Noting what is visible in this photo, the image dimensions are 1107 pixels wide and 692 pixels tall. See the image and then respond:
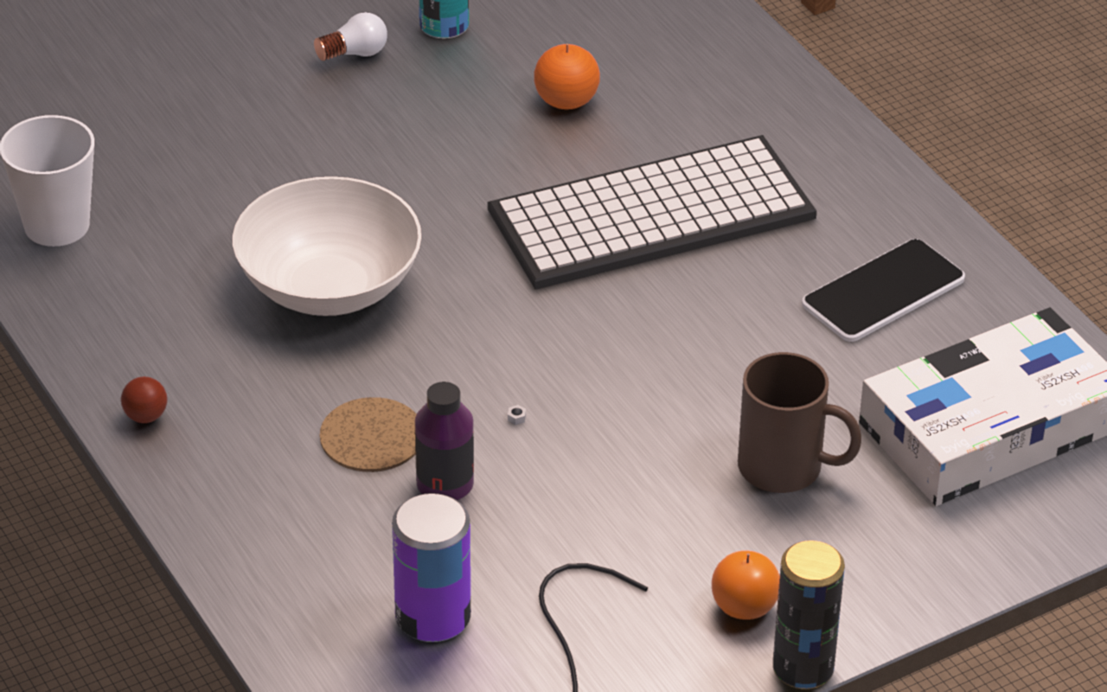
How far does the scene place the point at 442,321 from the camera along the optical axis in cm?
308.5

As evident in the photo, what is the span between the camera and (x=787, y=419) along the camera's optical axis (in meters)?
2.855

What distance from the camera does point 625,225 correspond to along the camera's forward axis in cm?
316.8

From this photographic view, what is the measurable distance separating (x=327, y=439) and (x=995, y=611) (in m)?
0.629

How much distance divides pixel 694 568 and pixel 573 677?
172mm

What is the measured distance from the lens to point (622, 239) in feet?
10.342

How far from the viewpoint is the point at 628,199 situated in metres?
3.198

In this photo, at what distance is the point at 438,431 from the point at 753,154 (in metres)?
0.572

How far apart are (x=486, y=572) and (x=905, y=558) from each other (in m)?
0.372

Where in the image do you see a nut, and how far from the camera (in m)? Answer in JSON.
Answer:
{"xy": [517, 418], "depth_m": 2.974}

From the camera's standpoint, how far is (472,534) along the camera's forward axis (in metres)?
2.874

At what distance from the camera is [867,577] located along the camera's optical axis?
2839 mm

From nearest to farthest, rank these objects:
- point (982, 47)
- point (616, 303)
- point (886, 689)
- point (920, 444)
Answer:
point (920, 444) → point (616, 303) → point (886, 689) → point (982, 47)

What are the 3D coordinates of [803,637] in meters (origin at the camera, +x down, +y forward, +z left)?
(0.245, 2.693, -0.210)

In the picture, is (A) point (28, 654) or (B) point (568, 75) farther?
(A) point (28, 654)

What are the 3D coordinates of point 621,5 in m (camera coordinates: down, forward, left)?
(-0.367, 3.468, -0.073)

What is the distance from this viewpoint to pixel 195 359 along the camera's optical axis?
9.979 ft

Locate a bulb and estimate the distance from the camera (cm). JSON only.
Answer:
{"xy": [354, 38], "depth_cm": 336.4}

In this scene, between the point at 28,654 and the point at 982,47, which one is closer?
the point at 28,654
